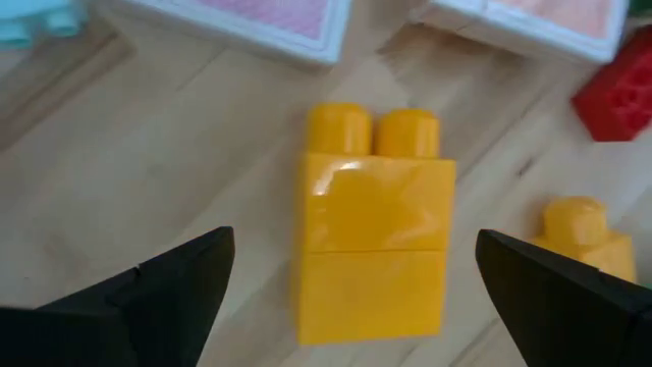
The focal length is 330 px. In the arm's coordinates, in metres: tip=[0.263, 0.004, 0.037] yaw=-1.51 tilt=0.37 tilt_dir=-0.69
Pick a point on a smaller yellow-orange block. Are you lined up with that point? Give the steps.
Smaller yellow-orange block: at (583, 243)
Going straight down, the gripper lands at: (341, 229)
Offset right in the image ≈ 0.125 m
Offset up in the image ≈ -0.016 m
Image right, in the arm's axes = (cos(yaw), sin(yaw)) = (cos(-1.51), sin(-1.51)) = (0.061, -0.998)
Image up, in the arm's axes = (-sin(yaw), cos(yaw)) = (0.998, 0.061)
Move = offset right × image right + offset up × image up = 0.125 × (0.061, -0.998) + (-0.016) × (0.998, 0.061) = (-0.008, -0.126) m
Target = tip + move = (0.263, 0.004) + (-0.008, -0.126) = (0.255, -0.122) m
Distance to move = √((-0.008)² + (-0.126)²) = 0.126 m
Lined up (within 0.02 m)? 0.126 ≥ 0.02, so no
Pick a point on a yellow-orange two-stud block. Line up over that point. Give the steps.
Yellow-orange two-stud block: at (375, 224)
Going straight down, the gripper lands at: (341, 229)
Offset right in the image ≈ 0.013 m
Offset up in the image ≈ 0.000 m
Image right, in the arm's axes = (cos(yaw), sin(yaw)) = (cos(-1.51), sin(-1.51)) = (0.061, -0.998)
Image up, in the arm's axes = (-sin(yaw), cos(yaw)) = (0.998, 0.061)
Move = offset right × image right + offset up × image up = 0.013 × (0.061, -0.998) + 0.000 × (0.998, 0.061) = (0.001, -0.013) m
Target = tip + move = (0.263, 0.004) + (0.001, -0.013) = (0.264, -0.009) m
Distance to move = √(0.001² + (-0.013)²) = 0.013 m
Already lined up (within 0.02 m)? 0.013 < 0.02, so yes
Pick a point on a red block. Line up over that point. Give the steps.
Red block: at (617, 97)
Going straight down, the gripper lands at: (341, 229)
Offset right in the image ≈ 0.149 m
Offset up in the image ≈ 0.057 m
Image right, in the arm's axes = (cos(yaw), sin(yaw)) = (cos(-1.51), sin(-1.51)) = (0.061, -0.998)
Image up, in the arm's axes = (-sin(yaw), cos(yaw)) = (0.998, 0.061)
Move = offset right × image right + offset up × image up = 0.149 × (0.061, -0.998) + 0.057 × (0.998, 0.061) = (0.066, -0.145) m
Target = tip + move = (0.263, 0.004) + (0.066, -0.145) = (0.329, -0.141) m
Distance to move = √(0.066² + (-0.145)²) = 0.159 m
Already lined up (within 0.02 m)? 0.159 ≥ 0.02, so no
